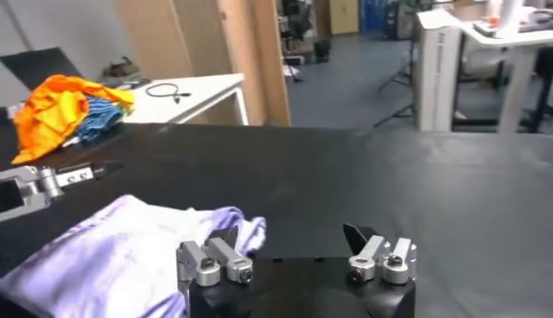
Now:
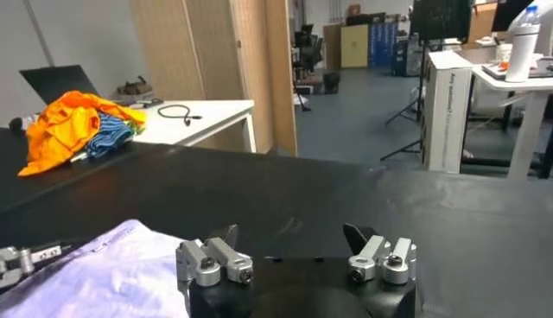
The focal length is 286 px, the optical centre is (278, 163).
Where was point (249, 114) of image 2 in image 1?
[239, 88]
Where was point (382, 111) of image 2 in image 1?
[374, 78]
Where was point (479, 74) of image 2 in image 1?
[469, 32]
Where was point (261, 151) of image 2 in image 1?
[254, 123]
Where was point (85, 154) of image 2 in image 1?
[77, 138]
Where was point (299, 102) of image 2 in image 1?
[290, 73]
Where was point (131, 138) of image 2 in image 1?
[122, 119]
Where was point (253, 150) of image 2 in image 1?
[245, 123]
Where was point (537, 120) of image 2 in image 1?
[526, 76]
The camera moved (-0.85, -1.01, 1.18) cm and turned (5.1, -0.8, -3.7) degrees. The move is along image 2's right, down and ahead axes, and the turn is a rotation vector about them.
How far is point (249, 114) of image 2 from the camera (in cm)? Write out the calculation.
Match in image 1: (239, 88)
Lens distortion: small
Without the rotation = (239, 88) rotated by (-5.1, 0.8, 3.7) degrees = (248, 113)
Shift in x = 248 - 249 = -1 px, too small to triangulate
Depth by eye: about 136.1 cm
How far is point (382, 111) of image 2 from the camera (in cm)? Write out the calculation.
Match in image 1: (374, 78)
Lens distortion: small
Without the rotation = (374, 78) rotated by (-5.1, 0.8, 3.7) degrees = (381, 111)
Shift in x = 381 - 382 = -1 px, too small to triangulate
Depth by eye: about 369.6 cm
